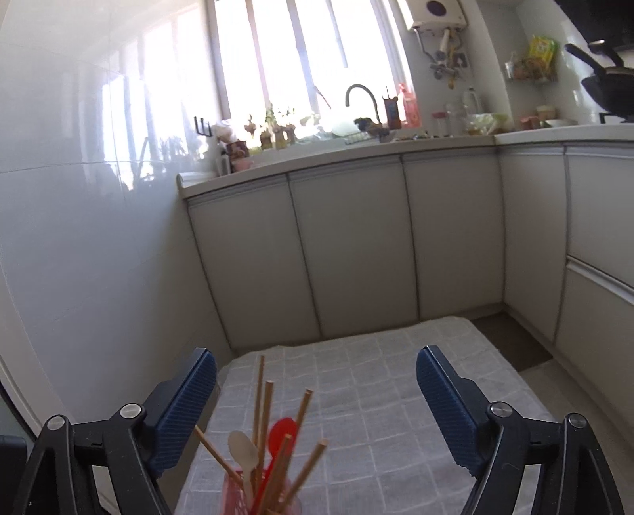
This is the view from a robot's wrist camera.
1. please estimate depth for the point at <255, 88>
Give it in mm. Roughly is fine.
1405
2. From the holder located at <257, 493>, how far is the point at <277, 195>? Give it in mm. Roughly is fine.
884
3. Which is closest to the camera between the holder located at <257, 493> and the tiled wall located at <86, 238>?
holder
